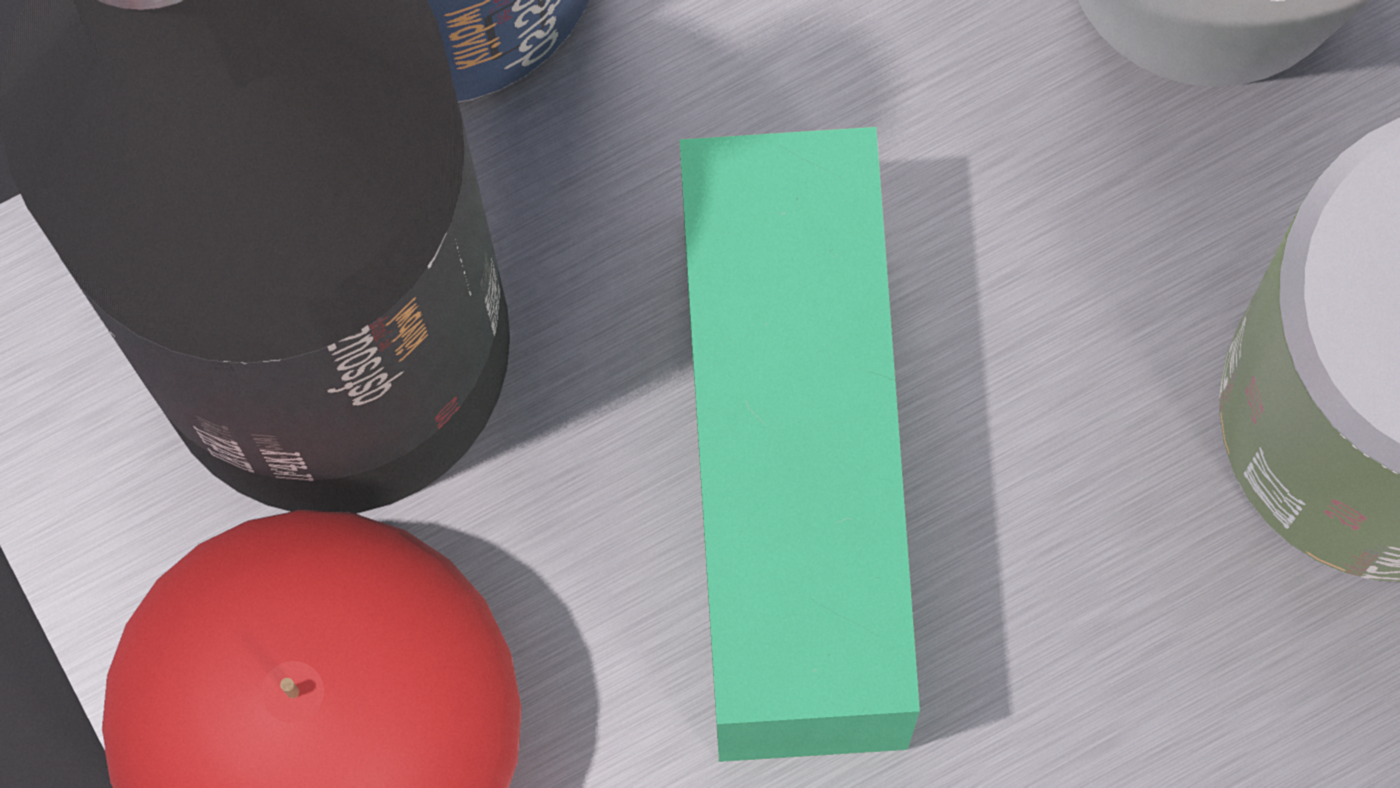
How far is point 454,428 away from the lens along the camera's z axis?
33.68 inches

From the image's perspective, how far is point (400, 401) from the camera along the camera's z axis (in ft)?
2.626

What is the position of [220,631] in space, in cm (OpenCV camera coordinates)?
(-9.2, 4.5, 80.2)

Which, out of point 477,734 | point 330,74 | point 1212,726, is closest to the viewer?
point 330,74

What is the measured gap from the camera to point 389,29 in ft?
2.262

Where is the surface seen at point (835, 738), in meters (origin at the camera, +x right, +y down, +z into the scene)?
(0.027, 0.069, 0.844)

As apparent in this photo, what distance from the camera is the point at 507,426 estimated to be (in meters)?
0.885

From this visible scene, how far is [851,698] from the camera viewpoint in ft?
2.662

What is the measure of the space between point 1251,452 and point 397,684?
0.182 meters

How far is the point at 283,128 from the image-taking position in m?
0.666

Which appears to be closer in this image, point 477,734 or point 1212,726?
point 477,734

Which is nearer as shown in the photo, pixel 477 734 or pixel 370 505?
pixel 477 734

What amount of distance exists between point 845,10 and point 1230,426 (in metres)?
0.125

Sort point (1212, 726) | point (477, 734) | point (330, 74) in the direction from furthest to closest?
point (1212, 726)
point (477, 734)
point (330, 74)

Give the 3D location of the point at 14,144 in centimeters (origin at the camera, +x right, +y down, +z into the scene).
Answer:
(-11.4, -4.2, 70.0)

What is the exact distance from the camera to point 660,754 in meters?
0.870

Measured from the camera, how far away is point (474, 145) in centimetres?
89.7

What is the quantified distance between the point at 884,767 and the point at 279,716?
0.140m

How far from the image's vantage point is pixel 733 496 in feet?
2.689

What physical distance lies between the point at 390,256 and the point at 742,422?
0.132 metres

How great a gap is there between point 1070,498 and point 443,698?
15.2cm

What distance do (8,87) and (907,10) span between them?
25.9 cm
